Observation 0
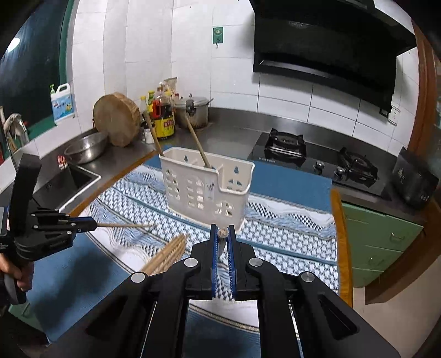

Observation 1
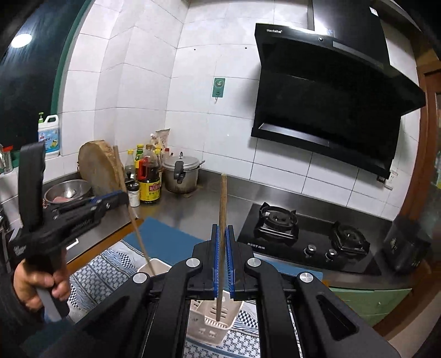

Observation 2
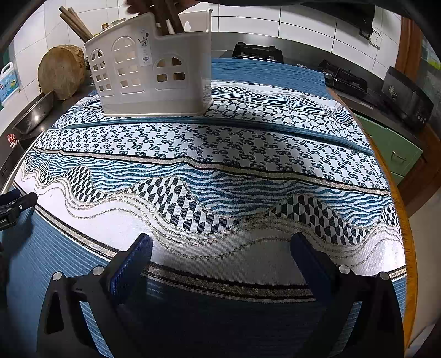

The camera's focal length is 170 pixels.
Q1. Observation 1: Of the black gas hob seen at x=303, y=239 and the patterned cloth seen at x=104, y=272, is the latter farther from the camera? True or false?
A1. false

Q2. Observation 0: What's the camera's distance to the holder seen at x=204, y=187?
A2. 31.7 cm.

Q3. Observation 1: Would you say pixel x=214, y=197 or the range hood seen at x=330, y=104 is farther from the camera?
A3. Pixel x=214, y=197 lies farther out.

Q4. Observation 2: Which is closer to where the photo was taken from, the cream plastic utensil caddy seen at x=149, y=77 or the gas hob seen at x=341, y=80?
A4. The cream plastic utensil caddy sits closer.

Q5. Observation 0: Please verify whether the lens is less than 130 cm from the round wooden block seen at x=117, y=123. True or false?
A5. true

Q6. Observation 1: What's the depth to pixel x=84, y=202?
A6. Pixel x=84, y=202 sits about 17.7 cm away.

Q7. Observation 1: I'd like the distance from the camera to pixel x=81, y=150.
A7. Estimated at 66.4 cm.

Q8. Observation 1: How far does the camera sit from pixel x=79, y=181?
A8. That's 69.2 cm.

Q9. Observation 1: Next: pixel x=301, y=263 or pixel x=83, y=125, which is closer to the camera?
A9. Pixel x=301, y=263 is in front.

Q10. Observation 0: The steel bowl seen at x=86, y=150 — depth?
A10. 61.1 cm.

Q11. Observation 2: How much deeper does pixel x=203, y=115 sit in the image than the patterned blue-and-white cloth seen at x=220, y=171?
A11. Close to 4.9 cm.

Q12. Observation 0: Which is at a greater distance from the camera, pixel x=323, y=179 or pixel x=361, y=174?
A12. Pixel x=361, y=174 is further away.

